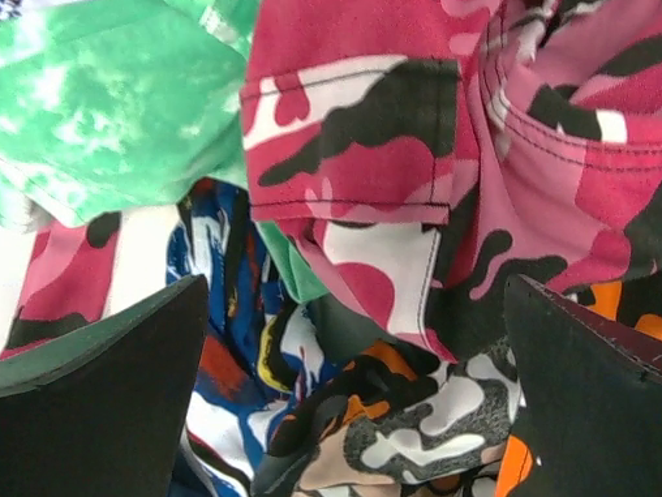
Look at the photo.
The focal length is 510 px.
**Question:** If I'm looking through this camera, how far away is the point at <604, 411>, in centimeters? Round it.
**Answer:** Approximately 9 cm.

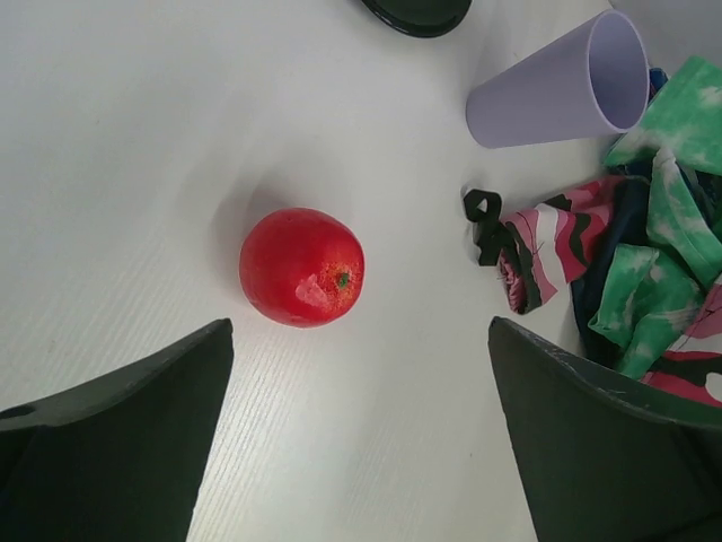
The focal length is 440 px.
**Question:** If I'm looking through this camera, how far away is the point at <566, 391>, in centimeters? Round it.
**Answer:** Approximately 9 cm.

